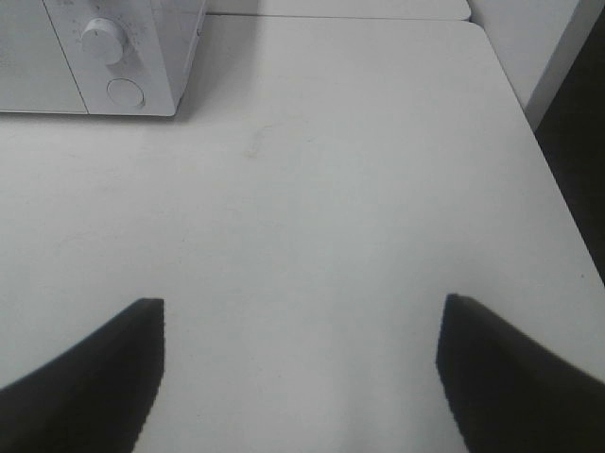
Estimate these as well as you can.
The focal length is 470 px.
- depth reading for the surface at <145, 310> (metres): 0.106
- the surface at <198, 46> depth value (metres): 0.626
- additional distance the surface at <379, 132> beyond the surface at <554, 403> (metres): 0.452
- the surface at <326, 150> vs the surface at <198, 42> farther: surface at <198, 42>
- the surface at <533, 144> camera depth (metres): 0.520
